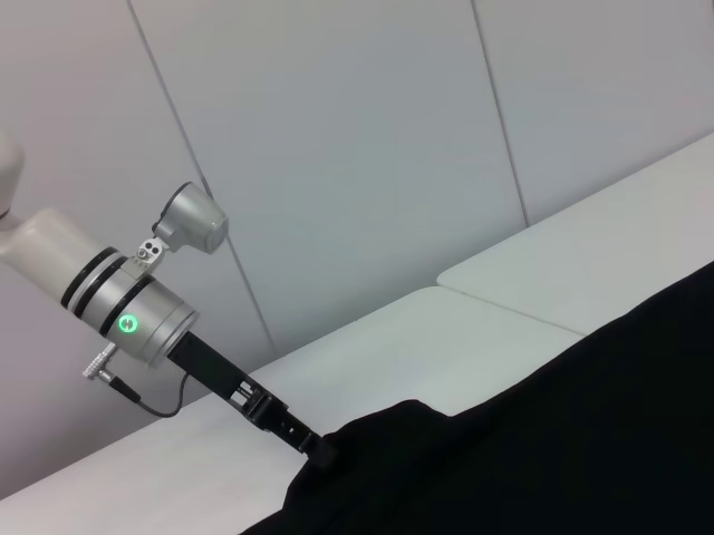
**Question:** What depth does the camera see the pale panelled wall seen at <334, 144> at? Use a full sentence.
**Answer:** The depth of the pale panelled wall seen at <334, 144> is 810 millimeters.

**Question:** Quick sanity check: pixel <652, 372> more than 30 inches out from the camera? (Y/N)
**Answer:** N.

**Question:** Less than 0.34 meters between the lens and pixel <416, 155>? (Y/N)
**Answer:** N.

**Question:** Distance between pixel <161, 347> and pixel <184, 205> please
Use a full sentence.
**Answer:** Going straight from pixel <161, 347> to pixel <184, 205> covers 112 millimeters.

